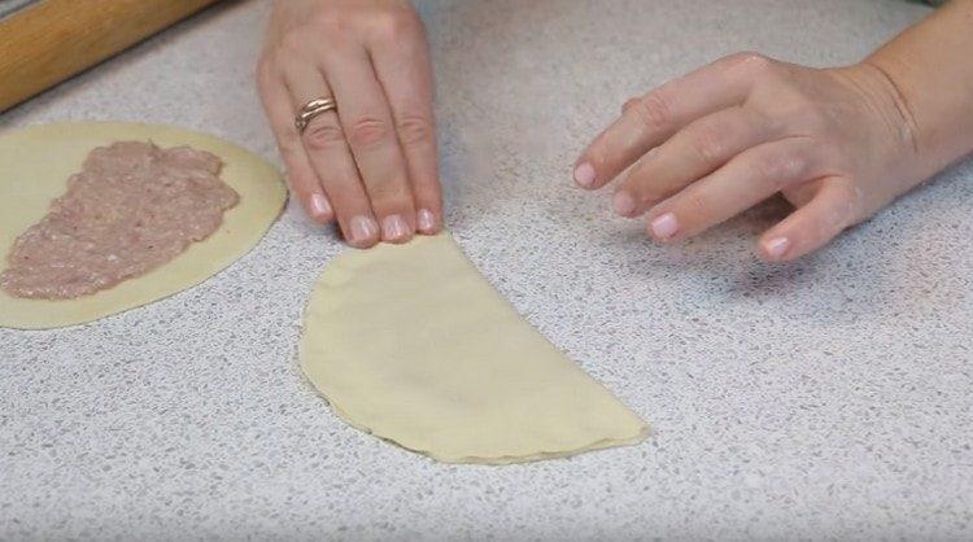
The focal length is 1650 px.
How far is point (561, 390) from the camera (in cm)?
70.2
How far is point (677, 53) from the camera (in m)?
0.95
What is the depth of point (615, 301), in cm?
75.7
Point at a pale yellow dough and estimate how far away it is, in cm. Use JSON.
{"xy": [448, 363], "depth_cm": 71.9}
